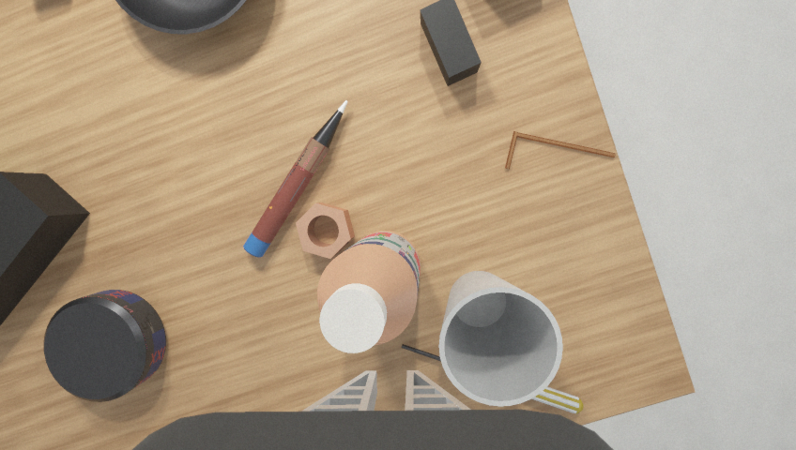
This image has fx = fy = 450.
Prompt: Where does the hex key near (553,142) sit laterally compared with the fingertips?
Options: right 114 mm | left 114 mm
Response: right 114 mm

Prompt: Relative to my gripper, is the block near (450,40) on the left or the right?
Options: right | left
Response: right

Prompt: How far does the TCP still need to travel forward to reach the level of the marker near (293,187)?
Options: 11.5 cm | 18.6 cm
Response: 18.6 cm

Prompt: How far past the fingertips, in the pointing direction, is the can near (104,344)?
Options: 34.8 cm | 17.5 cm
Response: 17.5 cm

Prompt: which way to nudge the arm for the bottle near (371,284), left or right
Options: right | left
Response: left

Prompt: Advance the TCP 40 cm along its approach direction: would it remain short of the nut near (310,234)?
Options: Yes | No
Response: No

